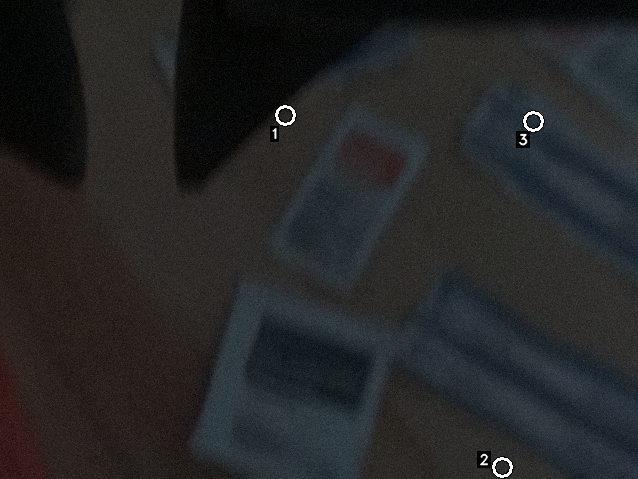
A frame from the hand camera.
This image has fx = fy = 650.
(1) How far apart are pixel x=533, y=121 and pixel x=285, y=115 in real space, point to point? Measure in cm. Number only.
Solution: 8.7
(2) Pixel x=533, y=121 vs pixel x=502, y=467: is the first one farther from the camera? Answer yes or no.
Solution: yes
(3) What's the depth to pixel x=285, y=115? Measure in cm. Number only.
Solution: 22.8
